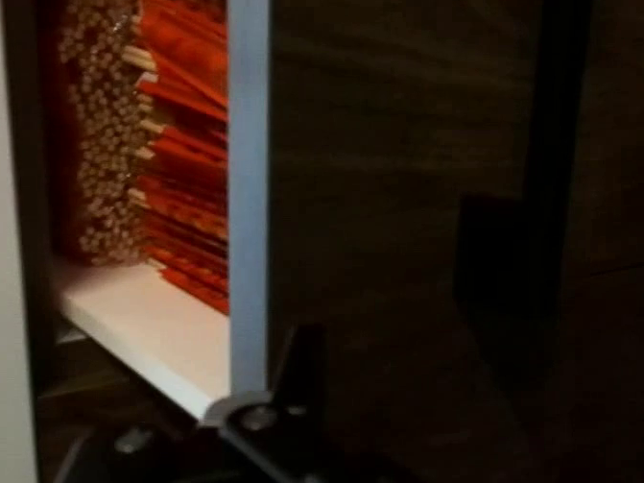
farther from camera: the dark bar at (567, 74) or point (79, 257)?

point (79, 257)

Which is at a greater distance from the camera, point (318, 283) or point (464, 338)?

point (464, 338)

Report the depth value at point (2, 373). [centimeters] Digits only.

35.7

Which is the more faraway one, point (91, 326) or point (169, 260)?

point (169, 260)

